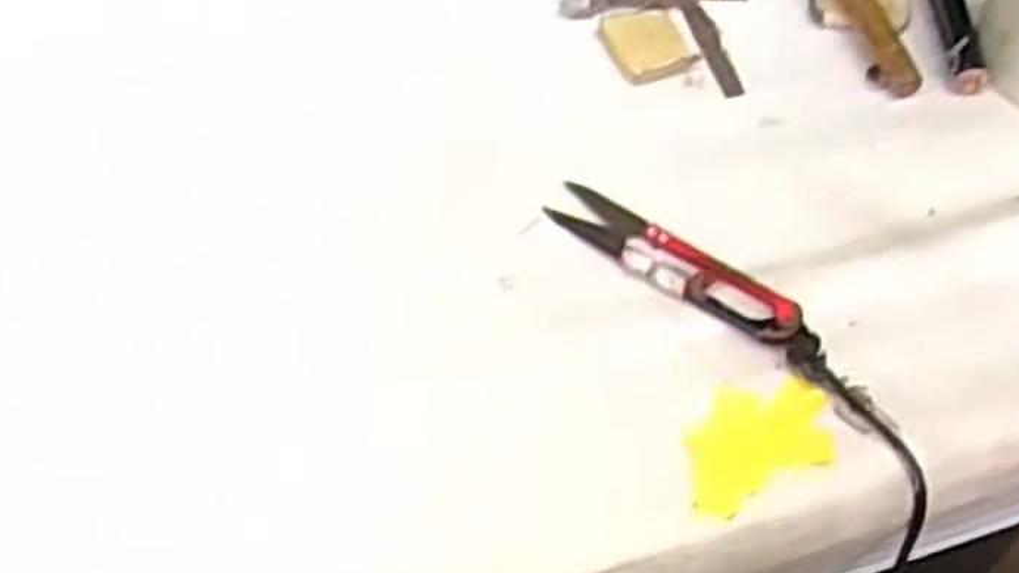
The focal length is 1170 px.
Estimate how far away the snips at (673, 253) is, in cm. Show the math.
Edges: (543, 207), (785, 341)
Physical size ≈ 9.6 cm
Size in the image = sqrt((785 - 543)^2 + (341 - 207)^2) = 277 px
Depth = focal length * physical size / size in the image = 1170 * 9.6 / 277 = 40.5 cm
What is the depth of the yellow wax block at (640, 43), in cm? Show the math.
Edges: (604, 49), (695, 49)
Physical size ≈ 3.7 cm
Size in the image = 695 - 604 = 91 px
Depth = focal length * physical size / size in the image = 1170 * 3.7 / 91 = 47.6 cm
